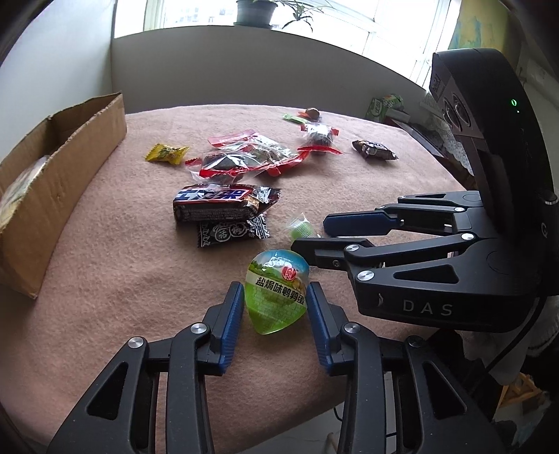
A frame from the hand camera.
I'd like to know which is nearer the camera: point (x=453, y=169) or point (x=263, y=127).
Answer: point (x=263, y=127)
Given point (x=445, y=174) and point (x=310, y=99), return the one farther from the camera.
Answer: point (x=310, y=99)
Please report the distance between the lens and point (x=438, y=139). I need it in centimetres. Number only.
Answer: 86.2
